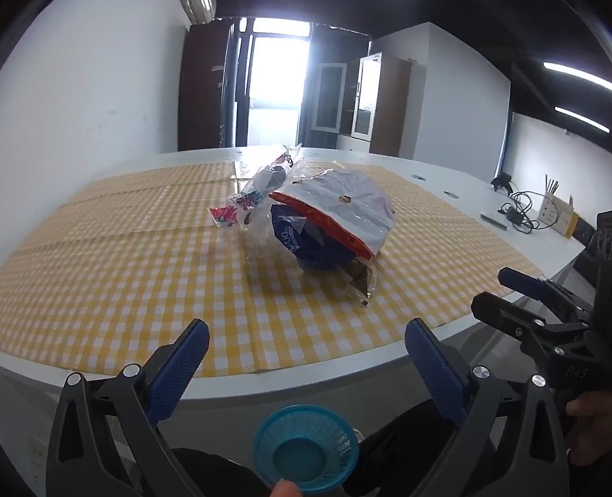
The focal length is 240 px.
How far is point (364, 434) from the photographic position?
2.112 feet

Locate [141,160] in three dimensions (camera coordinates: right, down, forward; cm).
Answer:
(-75.3, -41.0, 86.7)

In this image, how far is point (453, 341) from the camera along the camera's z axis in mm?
223

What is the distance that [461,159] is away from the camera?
2.397 metres

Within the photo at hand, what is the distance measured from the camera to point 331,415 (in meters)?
0.537

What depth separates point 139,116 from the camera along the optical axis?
104.9cm

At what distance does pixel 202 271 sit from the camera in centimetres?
26.9

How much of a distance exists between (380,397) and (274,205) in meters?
0.870

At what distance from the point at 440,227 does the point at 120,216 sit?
67.2 centimetres

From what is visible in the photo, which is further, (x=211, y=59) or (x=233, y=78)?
(x=233, y=78)

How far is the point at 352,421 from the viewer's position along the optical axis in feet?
2.263

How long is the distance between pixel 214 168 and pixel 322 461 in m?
1.034

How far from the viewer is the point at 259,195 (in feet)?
1.093

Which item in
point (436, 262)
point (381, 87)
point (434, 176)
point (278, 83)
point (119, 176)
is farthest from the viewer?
point (278, 83)

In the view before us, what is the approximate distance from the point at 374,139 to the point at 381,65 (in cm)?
86.3

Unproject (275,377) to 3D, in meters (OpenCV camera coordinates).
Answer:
(-0.024, 0.100, 0.167)

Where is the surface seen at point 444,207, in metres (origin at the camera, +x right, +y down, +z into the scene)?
(0.393, -0.120, 0.598)

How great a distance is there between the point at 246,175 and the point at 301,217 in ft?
1.487

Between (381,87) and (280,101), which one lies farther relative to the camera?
(280,101)

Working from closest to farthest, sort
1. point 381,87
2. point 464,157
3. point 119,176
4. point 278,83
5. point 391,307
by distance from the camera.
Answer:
point 391,307 < point 119,176 < point 381,87 < point 464,157 < point 278,83

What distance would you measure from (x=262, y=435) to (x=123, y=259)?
0.522 metres

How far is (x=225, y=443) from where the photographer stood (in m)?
0.580

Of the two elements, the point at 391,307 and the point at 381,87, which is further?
the point at 381,87
